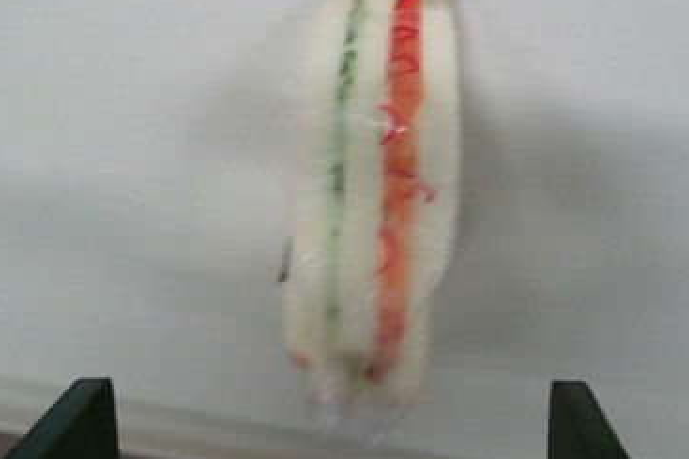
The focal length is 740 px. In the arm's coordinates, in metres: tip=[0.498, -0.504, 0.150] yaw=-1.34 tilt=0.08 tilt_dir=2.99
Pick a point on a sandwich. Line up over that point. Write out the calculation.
Sandwich: at (372, 193)
Going straight down, the gripper lands at: (354, 300)
Offset right in the picture ≈ 0.004 m
Offset up in the picture ≈ 0.026 m
Picture right, in the arm's axes = (cos(yaw), sin(yaw)) = (cos(-1.34), sin(-1.34)) = (0.229, -0.973)
Picture up, in the arm's axes = (-sin(yaw), cos(yaw)) = (0.973, 0.229)
Move = offset right × picture right + offset up × picture up = 0.004 × (0.229, -0.973) + 0.026 × (0.973, 0.229) = (0.026, 0.002) m
Target = tip + move = (0.498, -0.504) + (0.026, 0.002) = (0.524, -0.502) m
Distance to move = √(0.026² + 0.002²) = 0.026 m
Lined up before moving (within 0.02 m)? 0.026 ≥ 0.02, so no
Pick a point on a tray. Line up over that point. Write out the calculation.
Tray: at (65, 67)
Going straight down, the gripper lands at: (354, 300)
Offset right in the picture ≈ -0.118 m
Offset up in the picture ≈ 0.054 m
Picture right, in the arm's axes = (cos(yaw), sin(yaw)) = (cos(-1.34), sin(-1.34)) = (0.229, -0.973)
Picture up, in the arm's axes = (-sin(yaw), cos(yaw)) = (0.973, 0.229)
Move = offset right × picture right + offset up × picture up = -0.118 × (0.229, -0.973) + 0.054 × (0.973, 0.229) = (0.026, 0.127) m
Target = tip + move = (0.498, -0.504) + (0.026, 0.127) = (0.524, -0.377) m
Distance to move = √(0.026² + 0.127²) = 0.130 m
Lined up before moving (within 0.02 m)? 0.130 ≥ 0.02, so no
